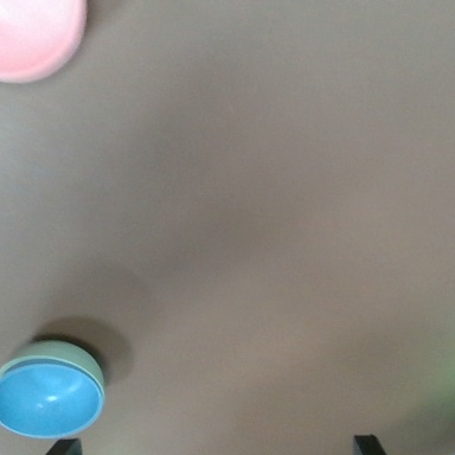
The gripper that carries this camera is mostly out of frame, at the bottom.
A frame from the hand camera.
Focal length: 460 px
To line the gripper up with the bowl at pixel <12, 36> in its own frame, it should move 18.7 centimeters left and 23.4 centimeters up.
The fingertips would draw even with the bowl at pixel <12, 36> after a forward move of 24.8 centimeters.
